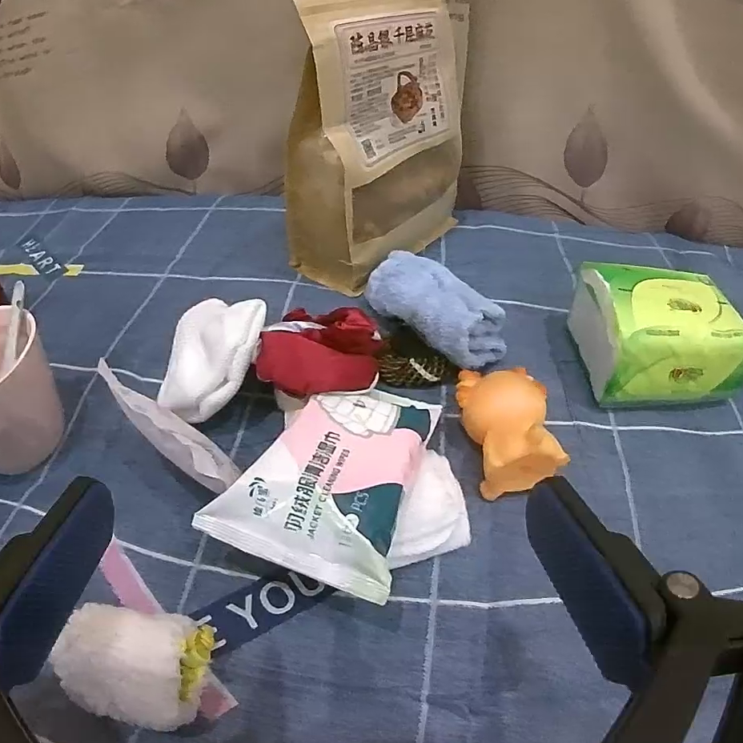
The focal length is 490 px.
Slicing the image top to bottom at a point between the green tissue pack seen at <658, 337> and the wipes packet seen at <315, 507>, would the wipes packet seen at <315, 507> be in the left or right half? left
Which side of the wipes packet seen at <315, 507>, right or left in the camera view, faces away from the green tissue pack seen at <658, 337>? left
